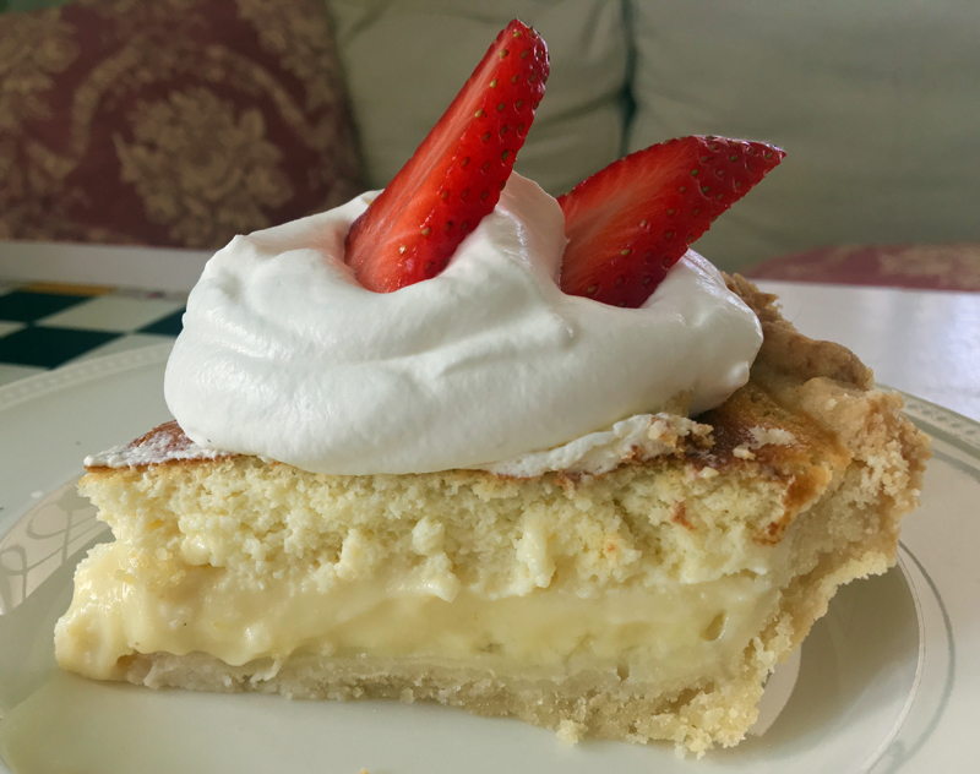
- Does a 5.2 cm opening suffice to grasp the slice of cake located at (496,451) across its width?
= no
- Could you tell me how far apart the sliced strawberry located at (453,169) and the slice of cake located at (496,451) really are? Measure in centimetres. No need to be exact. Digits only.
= 4
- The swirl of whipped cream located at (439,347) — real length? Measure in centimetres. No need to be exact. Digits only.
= 8
